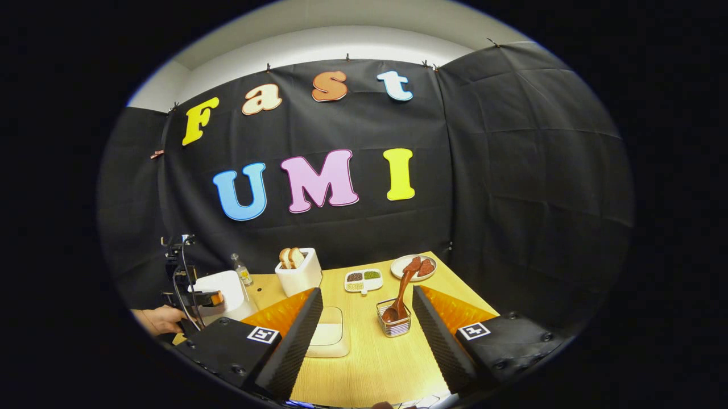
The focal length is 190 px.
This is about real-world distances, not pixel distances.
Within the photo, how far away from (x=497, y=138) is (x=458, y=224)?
639mm

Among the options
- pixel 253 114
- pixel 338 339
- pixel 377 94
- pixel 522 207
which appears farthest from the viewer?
pixel 377 94

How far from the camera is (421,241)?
1.051 meters

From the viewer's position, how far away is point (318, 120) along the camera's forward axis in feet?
2.747

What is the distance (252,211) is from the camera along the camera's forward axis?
0.845 m

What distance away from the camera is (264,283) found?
756 millimetres

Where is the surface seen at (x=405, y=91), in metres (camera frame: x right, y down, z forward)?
(0.254, -0.824, 0.896)

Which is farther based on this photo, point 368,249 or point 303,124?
point 368,249

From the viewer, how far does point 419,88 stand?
2.978 feet

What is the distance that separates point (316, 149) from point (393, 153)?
40.8 cm

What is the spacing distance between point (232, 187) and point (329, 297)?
788 millimetres

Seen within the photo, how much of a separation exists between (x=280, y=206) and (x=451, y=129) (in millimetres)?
1123

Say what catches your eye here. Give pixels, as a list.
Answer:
- wire-mesh chopstick holder (393, 325)

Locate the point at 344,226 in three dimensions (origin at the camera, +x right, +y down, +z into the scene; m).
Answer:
(-0.106, 0.106, 0.953)

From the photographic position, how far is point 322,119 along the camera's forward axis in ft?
2.757

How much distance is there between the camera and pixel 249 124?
752mm

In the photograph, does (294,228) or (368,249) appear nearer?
(294,228)

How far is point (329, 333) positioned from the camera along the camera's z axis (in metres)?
0.431
